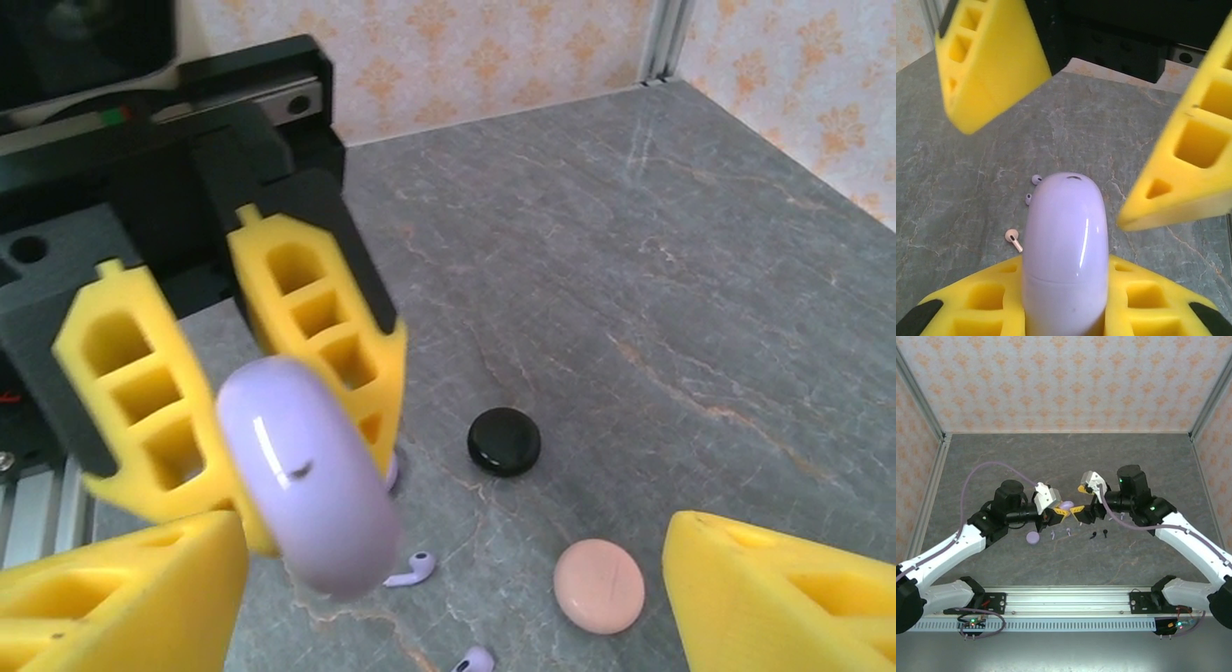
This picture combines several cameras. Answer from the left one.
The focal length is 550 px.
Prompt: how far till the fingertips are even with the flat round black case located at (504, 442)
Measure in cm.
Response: About 22.1 centimeters.

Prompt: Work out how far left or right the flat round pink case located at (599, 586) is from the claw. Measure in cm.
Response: Right 8.0 centimeters.

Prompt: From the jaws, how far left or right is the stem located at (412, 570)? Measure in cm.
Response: Left 2.5 centimeters.

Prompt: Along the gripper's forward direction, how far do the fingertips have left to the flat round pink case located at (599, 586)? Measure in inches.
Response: About 5.5 inches.

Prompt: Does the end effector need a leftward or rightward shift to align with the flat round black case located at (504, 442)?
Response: Right.

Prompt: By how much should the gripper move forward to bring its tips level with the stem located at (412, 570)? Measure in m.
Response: About 0.161 meters.

